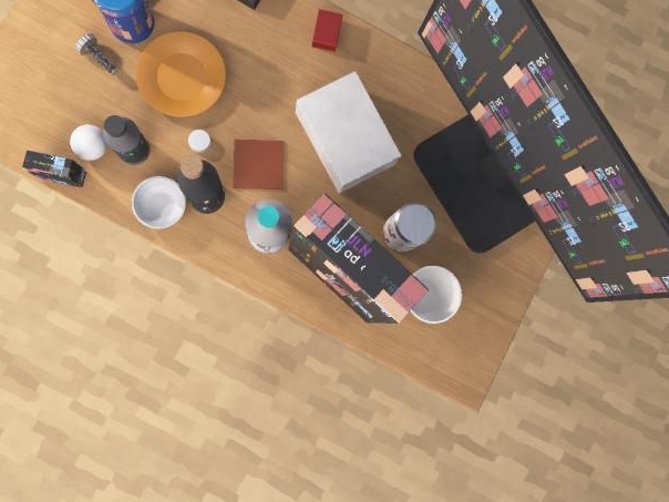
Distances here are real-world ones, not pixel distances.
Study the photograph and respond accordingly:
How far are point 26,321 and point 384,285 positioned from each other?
121.1 centimetres

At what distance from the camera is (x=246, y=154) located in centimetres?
116.8

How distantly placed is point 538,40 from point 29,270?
4.634 feet

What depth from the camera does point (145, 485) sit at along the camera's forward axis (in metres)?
1.723

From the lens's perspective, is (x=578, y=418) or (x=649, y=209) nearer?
(x=649, y=209)

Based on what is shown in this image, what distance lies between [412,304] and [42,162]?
0.609 metres

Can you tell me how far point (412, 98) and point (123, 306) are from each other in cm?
96.2

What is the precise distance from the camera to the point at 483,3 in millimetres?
871

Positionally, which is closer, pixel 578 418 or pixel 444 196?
pixel 444 196

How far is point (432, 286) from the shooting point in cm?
117.4

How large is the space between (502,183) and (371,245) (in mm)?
374

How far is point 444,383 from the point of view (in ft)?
3.817

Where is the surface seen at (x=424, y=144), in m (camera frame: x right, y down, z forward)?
(0.156, -0.184, 1.192)

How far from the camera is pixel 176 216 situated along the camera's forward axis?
113.6 centimetres

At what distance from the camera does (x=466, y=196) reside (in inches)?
46.83

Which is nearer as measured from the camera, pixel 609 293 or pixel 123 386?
pixel 609 293

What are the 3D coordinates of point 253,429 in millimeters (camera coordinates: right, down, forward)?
(-207, 453, 1760)

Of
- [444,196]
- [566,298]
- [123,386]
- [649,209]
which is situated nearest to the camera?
[649,209]

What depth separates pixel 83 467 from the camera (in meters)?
1.714

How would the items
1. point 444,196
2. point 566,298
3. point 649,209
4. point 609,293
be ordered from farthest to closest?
point 566,298 → point 444,196 → point 609,293 → point 649,209

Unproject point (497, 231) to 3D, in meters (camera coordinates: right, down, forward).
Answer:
(0.282, -0.034, 1.188)

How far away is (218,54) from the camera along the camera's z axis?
3.831ft

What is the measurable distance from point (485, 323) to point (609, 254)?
0.299 metres
